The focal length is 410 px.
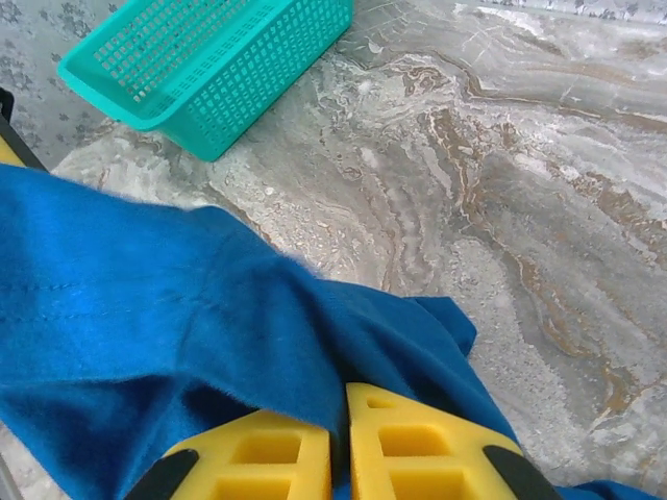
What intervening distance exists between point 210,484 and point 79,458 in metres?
0.086

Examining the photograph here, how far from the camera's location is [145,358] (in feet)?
0.240

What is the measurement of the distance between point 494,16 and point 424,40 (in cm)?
8.4

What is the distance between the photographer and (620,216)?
1.057ft

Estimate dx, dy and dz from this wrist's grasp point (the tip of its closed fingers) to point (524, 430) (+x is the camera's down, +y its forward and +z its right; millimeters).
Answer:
(87, 180, 128)

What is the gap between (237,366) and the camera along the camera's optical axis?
7.1 centimetres

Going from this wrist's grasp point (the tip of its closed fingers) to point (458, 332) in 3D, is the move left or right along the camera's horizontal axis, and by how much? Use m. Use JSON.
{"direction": "right", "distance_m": 0.089}

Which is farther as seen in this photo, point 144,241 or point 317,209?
point 317,209

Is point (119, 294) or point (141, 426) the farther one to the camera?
point (141, 426)

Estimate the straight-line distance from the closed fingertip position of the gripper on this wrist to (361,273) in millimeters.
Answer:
274

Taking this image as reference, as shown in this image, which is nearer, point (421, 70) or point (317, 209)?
point (317, 209)

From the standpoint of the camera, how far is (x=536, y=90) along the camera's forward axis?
40.6cm

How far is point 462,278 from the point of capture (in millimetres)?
336

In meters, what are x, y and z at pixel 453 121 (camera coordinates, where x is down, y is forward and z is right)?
(-0.133, 0.418, 0.123)

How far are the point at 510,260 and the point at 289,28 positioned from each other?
0.345 metres

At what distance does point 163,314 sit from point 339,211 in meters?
0.336

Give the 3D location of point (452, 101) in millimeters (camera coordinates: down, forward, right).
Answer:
(-159, 431, 125)

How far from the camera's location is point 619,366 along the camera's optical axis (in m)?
0.275

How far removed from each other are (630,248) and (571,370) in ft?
0.355

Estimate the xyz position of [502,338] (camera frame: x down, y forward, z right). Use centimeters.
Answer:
(6.6, 30.6, 12.7)

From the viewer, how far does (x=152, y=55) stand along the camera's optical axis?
1.885 feet

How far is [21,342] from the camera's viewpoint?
80 millimetres

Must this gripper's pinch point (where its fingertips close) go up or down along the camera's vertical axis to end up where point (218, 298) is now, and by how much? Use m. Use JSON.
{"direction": "up", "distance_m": 0.026}

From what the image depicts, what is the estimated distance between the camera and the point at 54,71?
59.9 cm

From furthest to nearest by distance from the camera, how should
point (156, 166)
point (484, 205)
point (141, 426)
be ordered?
point (156, 166) > point (484, 205) > point (141, 426)

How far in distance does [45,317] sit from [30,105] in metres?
0.687

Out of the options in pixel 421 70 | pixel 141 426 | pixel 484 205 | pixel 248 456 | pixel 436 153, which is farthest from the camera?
pixel 421 70
